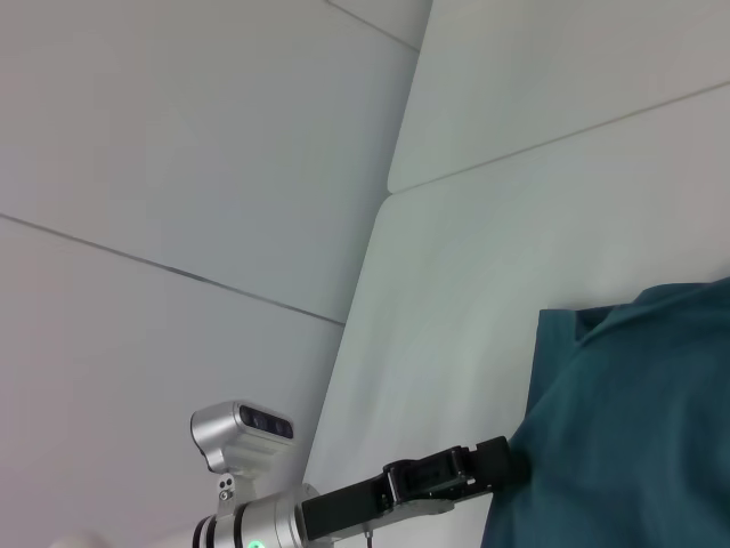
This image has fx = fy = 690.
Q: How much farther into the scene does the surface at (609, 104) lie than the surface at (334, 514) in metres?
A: 0.103 m
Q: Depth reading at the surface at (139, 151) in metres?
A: 0.787 m
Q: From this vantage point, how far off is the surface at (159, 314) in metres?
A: 0.801 m
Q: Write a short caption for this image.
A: Robot gripper touching teal fabric
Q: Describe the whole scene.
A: A silver and black robot arm with a gripper and a mounted camera reaches in from the bottom of the view, its tip against a piece of dark teal cloth. The cloth lies on a plain white surface at the lower right. Pale grey panels with thin seams fill the left side, and the whole view is tilted.
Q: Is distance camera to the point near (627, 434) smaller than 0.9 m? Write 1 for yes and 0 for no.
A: 1
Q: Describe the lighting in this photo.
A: Soft, even and slightly dim
